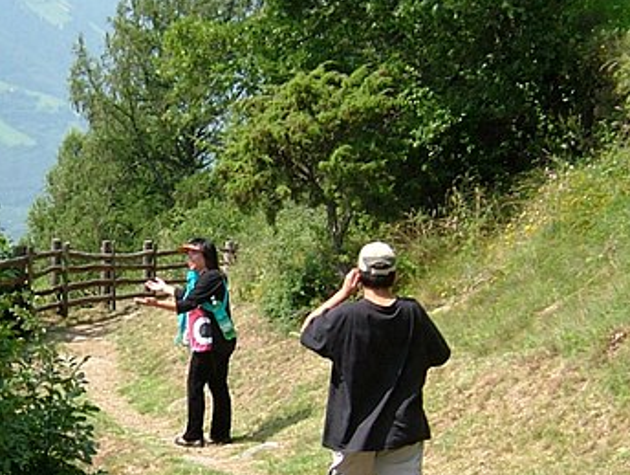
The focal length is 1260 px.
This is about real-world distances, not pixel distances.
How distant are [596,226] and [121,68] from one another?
102 feet

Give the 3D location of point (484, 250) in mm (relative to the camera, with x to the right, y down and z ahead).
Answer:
(1676, 139, 12804)

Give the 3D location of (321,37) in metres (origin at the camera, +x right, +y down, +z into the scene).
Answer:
(0.06, -2.32, 15.15)

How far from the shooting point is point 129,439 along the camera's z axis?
11883 mm

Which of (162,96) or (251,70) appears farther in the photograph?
(162,96)

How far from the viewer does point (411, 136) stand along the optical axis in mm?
13961

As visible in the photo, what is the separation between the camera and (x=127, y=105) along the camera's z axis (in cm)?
4101

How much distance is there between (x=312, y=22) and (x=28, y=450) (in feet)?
30.1

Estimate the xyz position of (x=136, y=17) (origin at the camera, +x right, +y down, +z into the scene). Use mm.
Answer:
(-5756, -7031, 41000)

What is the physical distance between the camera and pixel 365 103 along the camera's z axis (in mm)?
13280

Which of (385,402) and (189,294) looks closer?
(385,402)

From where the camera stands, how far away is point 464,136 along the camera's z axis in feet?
46.2

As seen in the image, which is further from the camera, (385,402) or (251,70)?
(251,70)

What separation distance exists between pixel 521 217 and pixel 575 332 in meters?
3.41

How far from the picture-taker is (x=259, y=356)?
14165 millimetres

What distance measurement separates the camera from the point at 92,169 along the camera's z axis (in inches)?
1622

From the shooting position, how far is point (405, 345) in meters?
6.87

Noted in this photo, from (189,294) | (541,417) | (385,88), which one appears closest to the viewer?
(541,417)

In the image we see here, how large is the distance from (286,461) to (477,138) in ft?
17.6

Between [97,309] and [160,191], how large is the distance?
16.3 m

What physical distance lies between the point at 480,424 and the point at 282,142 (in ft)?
16.6

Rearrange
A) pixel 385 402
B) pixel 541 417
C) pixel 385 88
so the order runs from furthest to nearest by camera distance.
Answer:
pixel 385 88
pixel 541 417
pixel 385 402

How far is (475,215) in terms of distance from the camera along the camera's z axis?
13.4m
